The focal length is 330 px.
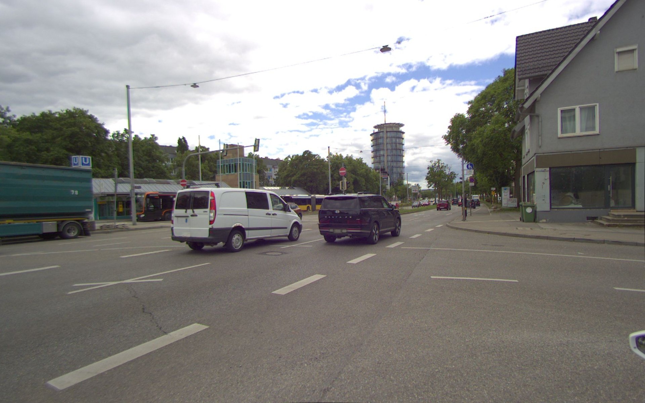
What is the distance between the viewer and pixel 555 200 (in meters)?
17.7

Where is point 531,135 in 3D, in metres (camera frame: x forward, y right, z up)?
(18.55, 11.57, 3.67)

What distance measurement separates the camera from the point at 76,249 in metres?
10.6

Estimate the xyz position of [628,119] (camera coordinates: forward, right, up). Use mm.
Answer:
(16180, 14853, 3965)

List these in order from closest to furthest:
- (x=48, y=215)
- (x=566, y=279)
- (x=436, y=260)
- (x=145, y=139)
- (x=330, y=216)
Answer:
1. (x=566, y=279)
2. (x=436, y=260)
3. (x=330, y=216)
4. (x=48, y=215)
5. (x=145, y=139)

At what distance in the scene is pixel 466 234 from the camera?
13.1m

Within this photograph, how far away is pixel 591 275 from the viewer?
6462 millimetres

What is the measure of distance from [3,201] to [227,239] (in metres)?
12.8

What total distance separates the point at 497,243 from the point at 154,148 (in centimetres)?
6515

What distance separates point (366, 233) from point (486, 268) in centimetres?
452

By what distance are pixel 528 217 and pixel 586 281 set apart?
14.0m

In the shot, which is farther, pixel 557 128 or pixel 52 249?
pixel 557 128

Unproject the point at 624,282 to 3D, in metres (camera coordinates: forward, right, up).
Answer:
(5.91, 5.36, -1.36)

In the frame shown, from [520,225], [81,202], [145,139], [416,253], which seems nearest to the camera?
[416,253]

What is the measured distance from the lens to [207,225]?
354 inches

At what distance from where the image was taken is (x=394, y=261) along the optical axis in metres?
7.63

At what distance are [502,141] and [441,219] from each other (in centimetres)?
1861

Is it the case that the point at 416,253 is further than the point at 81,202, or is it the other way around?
the point at 81,202

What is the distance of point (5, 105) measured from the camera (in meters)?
49.6

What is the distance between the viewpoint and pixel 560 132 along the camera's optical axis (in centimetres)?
1744

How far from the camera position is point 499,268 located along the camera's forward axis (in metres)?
6.89

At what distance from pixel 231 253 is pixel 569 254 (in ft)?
29.4

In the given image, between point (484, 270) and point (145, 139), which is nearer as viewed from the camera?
point (484, 270)
